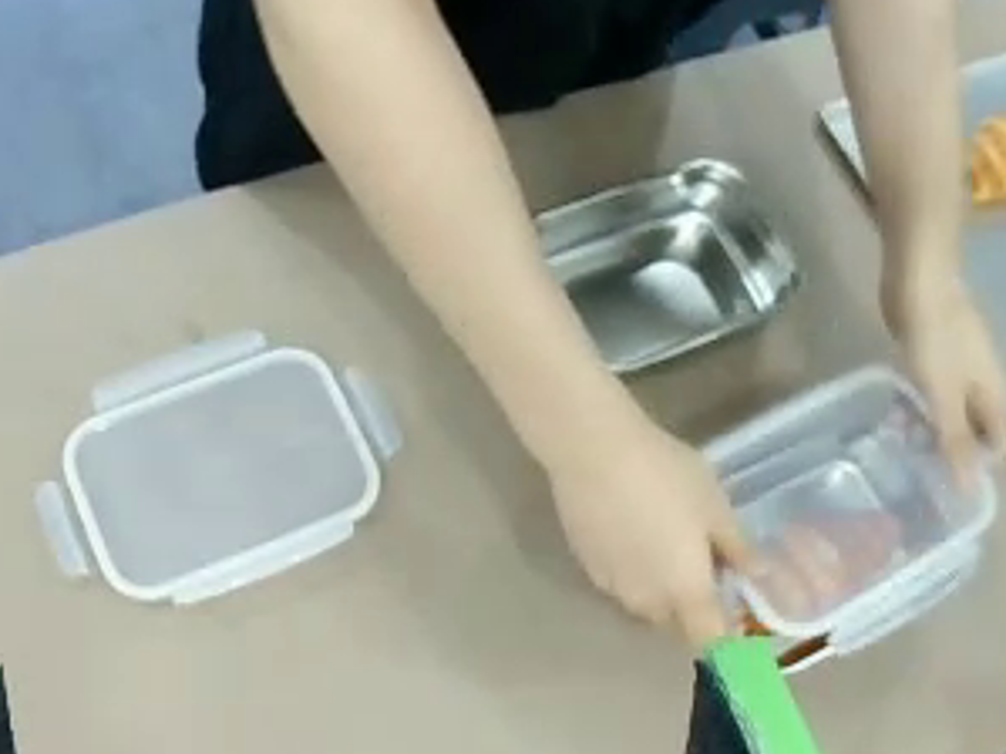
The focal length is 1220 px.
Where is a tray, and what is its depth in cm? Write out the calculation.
Location: (671, 260)
Endpoints: (641, 182), (704, 345)
Apparent span = √((704 - 641)² + (345 - 182)²) = 175 px
Real span ≈ 12.6 cm
Depth = focal length · real span / apparent span = 1220 · 12.6 / 175 = 87.8 cm
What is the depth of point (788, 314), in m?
0.871
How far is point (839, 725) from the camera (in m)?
0.733
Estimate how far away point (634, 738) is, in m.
0.722
